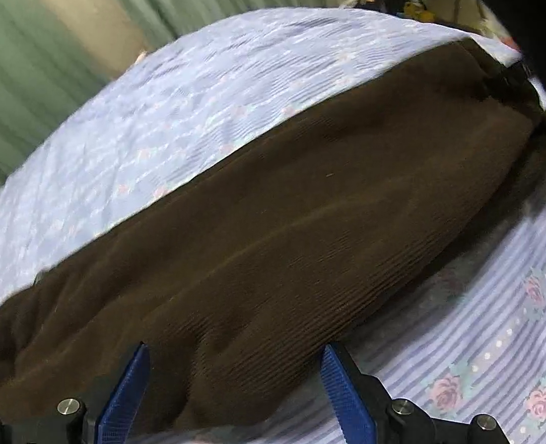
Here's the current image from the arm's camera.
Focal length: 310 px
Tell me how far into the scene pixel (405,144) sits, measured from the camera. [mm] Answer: 210 millimeters
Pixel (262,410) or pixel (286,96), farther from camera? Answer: pixel (286,96)
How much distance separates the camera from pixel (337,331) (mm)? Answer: 125 millimeters
